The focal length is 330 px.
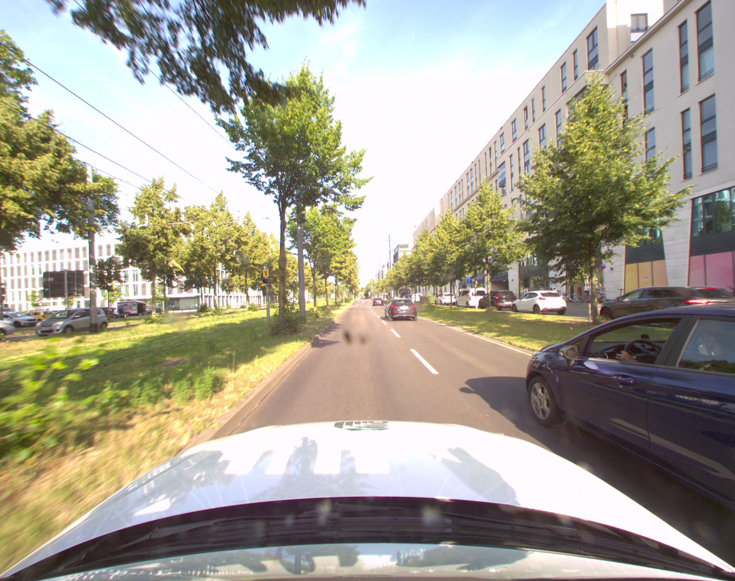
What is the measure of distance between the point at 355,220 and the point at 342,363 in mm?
6912

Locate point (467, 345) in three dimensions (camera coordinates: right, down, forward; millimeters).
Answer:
(3026, 1683, 10232)

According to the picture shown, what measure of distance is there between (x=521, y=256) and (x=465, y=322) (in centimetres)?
655

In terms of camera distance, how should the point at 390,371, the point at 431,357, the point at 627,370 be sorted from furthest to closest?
1. the point at 431,357
2. the point at 390,371
3. the point at 627,370

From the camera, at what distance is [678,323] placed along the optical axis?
2.52 metres

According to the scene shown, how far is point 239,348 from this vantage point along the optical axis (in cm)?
975

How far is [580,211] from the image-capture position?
12.8 m

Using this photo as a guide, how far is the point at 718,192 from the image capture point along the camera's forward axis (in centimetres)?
2105

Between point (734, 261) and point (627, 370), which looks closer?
point (627, 370)

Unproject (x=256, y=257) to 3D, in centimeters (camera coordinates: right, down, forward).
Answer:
(-1413, -406, 4127)

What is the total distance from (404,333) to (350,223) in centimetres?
505

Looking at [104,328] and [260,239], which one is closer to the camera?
[104,328]

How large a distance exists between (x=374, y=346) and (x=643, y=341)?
26.1 ft

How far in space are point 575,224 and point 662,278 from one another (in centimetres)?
1880

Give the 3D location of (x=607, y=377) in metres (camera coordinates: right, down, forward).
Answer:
(2.10, 0.76, 2.97)

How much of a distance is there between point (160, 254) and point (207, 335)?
11176 millimetres

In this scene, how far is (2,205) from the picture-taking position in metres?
12.6

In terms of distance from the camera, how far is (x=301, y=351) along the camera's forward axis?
8865mm

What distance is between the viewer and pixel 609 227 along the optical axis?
11490mm

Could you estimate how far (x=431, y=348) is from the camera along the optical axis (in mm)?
10005

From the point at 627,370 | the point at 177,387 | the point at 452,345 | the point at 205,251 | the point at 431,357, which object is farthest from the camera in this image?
the point at 205,251

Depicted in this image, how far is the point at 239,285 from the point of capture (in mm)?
72604

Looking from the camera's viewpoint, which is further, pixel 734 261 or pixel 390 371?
pixel 734 261
